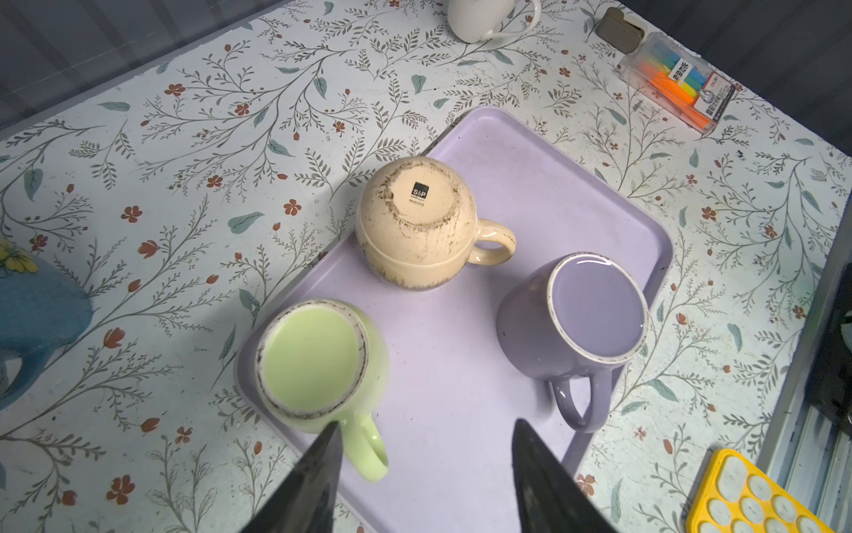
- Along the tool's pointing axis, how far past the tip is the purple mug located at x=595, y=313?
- approx. 4.2 inches
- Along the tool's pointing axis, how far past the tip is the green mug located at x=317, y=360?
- approx. 2.4 inches
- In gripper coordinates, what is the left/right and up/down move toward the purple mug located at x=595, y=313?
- right: 4.7 inches, down: 1.2 inches
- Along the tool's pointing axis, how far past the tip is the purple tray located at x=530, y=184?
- approx. 11.0 inches
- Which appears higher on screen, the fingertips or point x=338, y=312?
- point x=338, y=312
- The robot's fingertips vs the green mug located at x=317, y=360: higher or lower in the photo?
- lower
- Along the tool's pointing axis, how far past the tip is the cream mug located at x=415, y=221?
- approx. 5.4 inches
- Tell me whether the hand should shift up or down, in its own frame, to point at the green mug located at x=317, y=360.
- down
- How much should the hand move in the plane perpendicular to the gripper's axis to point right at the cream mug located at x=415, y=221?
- left: 0.2 inches, up: 0.8 inches
